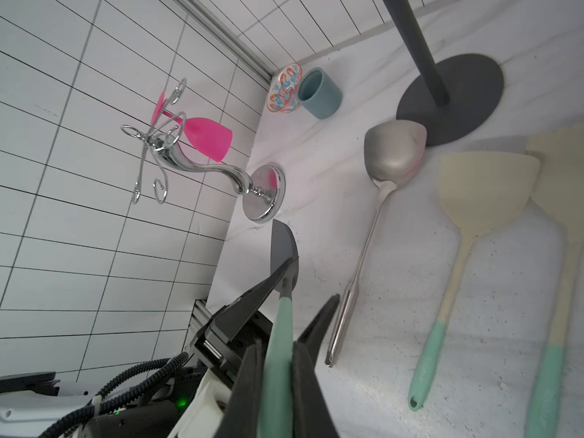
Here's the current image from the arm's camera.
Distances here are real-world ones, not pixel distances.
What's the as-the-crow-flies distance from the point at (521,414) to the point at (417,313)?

Around 5.0 in

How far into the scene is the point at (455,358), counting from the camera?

Around 12.6 in

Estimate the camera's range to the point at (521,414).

Around 10.8 in

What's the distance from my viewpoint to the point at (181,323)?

Around 28.8 in

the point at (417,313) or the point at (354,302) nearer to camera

The point at (417,313)

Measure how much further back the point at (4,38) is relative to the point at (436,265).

Around 2.3 in

